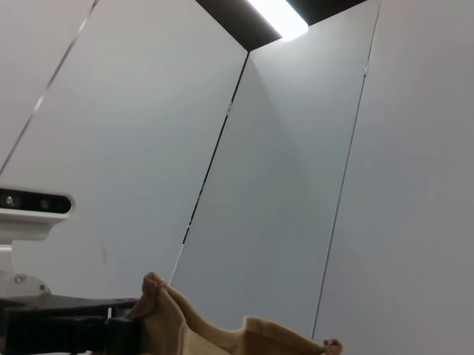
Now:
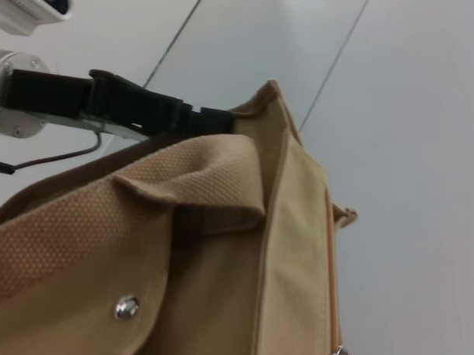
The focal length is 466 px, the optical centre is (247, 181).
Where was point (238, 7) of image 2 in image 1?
[252, 142]
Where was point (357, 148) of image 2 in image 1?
[391, 248]
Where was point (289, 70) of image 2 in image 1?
[309, 187]
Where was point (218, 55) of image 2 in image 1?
[244, 190]
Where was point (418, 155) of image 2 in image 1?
[451, 242]
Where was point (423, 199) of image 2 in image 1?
[470, 287]
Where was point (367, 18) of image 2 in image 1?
[365, 122]
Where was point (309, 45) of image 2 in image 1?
[320, 160]
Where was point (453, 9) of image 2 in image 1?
[440, 94]
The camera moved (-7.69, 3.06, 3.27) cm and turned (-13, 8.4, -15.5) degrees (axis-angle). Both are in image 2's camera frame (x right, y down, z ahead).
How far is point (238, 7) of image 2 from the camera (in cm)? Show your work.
In image 1: (252, 142)
Lens distortion: small
Corrected for the turn = (252, 142) rotated by (13, -8.4, 15.5) degrees = (208, 25)
Shift in x = 208 − 238 = -30 px
Pixels from centre = 208 − 247 = -39 px
Depth = (focal length × move right − pixels from centre × move ahead) ÷ shift = (466 × (-7.69) − (-39) × 3.27) ÷ (-30) = (-3583.54 − (-127.53)) ÷ (-30) = -3456.01 ÷ (-30) = 115.2 cm
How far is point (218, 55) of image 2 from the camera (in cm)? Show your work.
In image 1: (244, 190)
Lens distortion: small
Corrected for the turn = (244, 190) rotated by (13, -8.4, 15.5) degrees = (187, 73)
Shift in x = 187 − 218 = -31 px
Pixels from centre = 187 − 247 = -60 px
Depth = (focal length × move right − pixels from centre × move ahead) ÷ shift = (466 × (-7.69) − (-60) × 3.27) ÷ (-31) = (-3583.54 − (-196.2)) ÷ (-31) = -3387.34 ÷ (-31) = 109.3 cm
